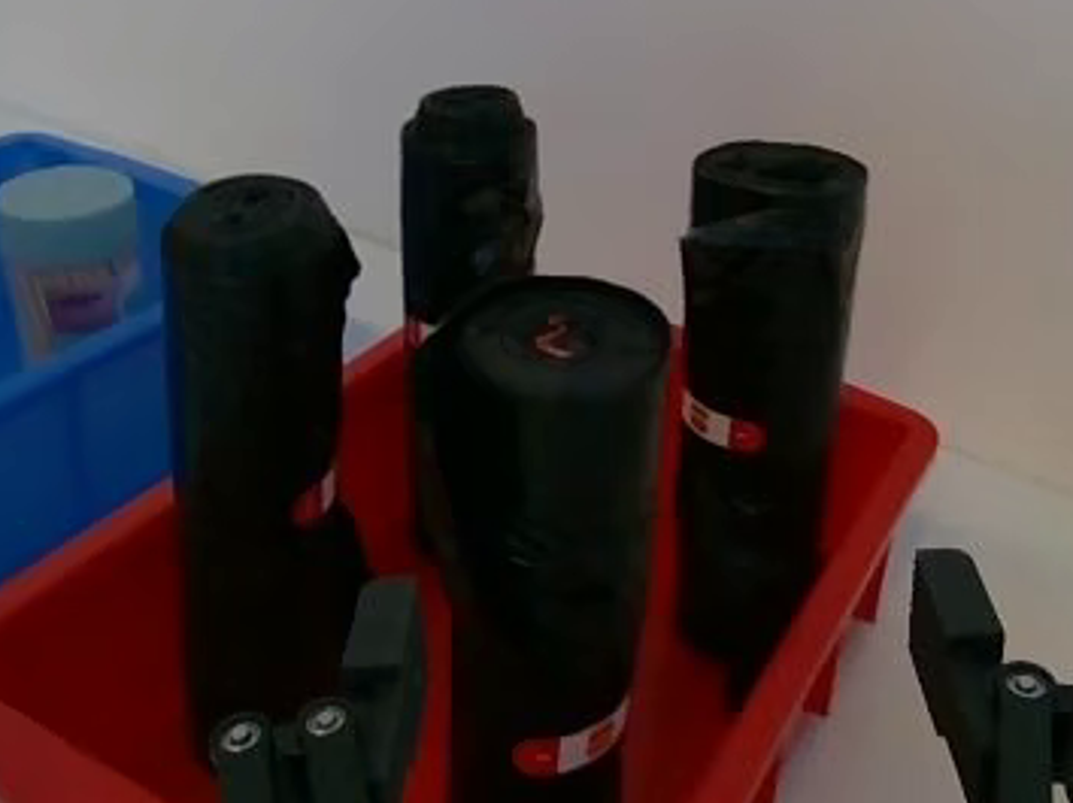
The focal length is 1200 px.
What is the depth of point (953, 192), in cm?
44.7
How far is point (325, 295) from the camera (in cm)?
26.6
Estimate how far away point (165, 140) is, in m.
0.662
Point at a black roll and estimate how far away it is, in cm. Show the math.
Pixel: (259, 256)
Edges: (174, 465), (335, 459)
Size in the image = √((335 − 174)² + (465 − 459)²) = 161 px
Actual size ≈ 3.6 cm
Depth = focal length × actual size ÷ size in the image = 1200 × 3.6 ÷ 161 = 26.8 cm
